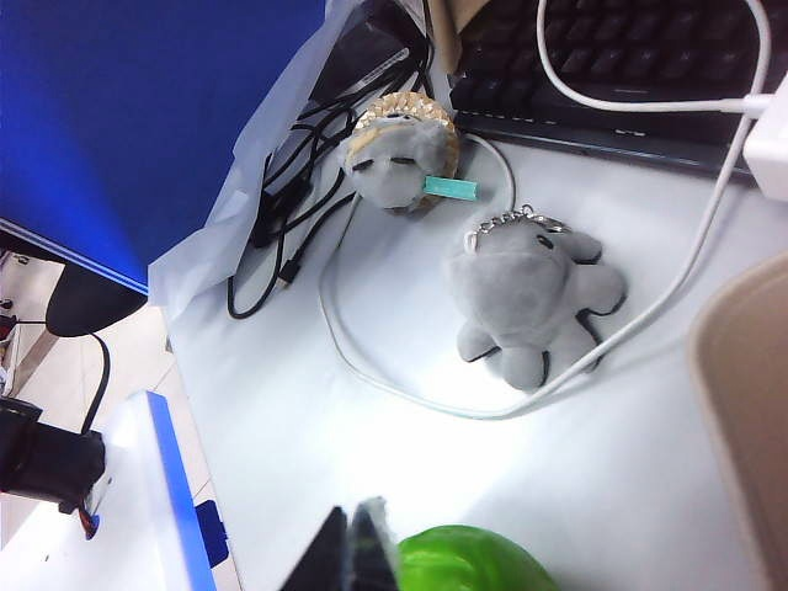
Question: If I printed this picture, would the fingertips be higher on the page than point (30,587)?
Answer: yes

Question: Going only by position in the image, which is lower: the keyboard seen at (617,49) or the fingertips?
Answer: the fingertips

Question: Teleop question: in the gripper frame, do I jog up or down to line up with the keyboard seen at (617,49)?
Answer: up

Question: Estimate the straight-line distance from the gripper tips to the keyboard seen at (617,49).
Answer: roughly 26.0 centimeters

